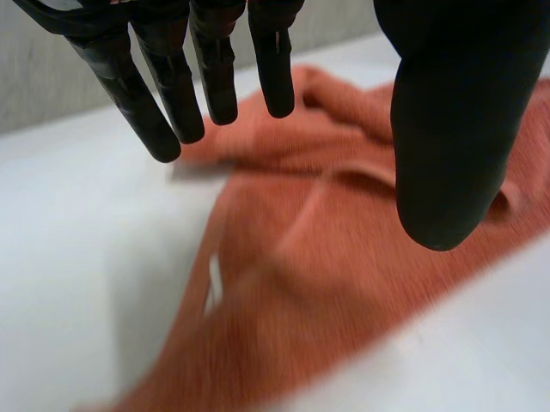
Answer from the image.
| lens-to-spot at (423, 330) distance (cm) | 23 |
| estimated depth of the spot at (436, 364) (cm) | 22 |
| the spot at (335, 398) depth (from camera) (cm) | 21 |
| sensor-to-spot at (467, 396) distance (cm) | 20 |
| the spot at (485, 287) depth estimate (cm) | 25 |
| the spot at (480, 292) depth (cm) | 25 |
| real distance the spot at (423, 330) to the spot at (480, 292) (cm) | 6 |
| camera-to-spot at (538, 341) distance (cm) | 22 |
